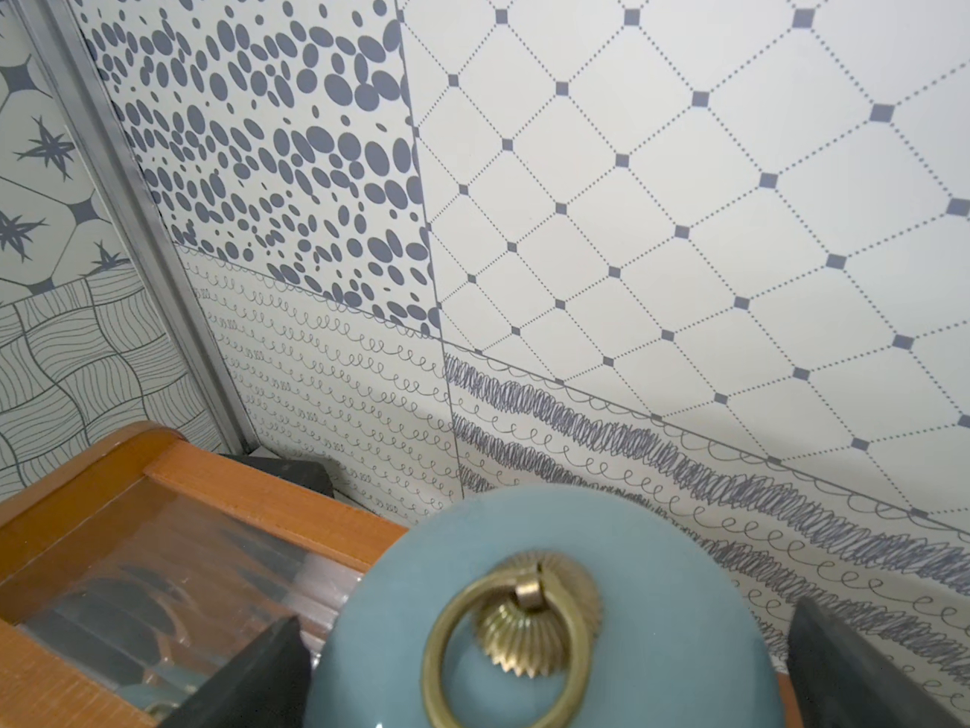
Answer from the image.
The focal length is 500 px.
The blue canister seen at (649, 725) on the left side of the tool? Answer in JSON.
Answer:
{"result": false}
